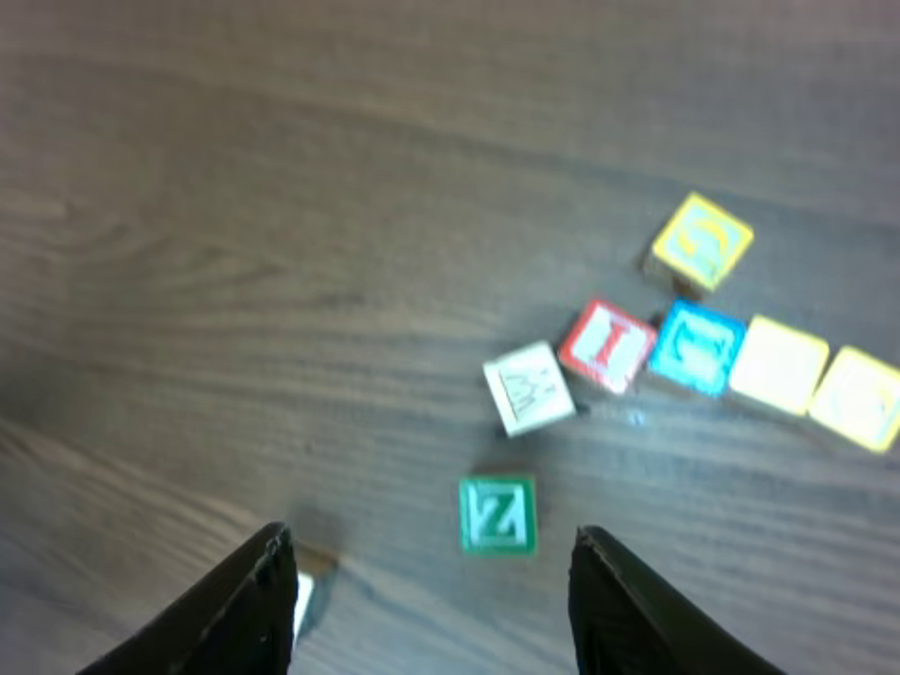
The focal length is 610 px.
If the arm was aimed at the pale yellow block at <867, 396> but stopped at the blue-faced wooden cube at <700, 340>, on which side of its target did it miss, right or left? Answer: Left
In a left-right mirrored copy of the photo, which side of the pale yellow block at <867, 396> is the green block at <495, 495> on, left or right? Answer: Right
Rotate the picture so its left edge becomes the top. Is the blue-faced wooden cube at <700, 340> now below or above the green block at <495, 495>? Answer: Below
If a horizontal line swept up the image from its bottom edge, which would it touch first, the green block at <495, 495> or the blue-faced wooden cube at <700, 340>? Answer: The green block
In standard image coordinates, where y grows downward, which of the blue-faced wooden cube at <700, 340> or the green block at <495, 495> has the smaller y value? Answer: The blue-faced wooden cube
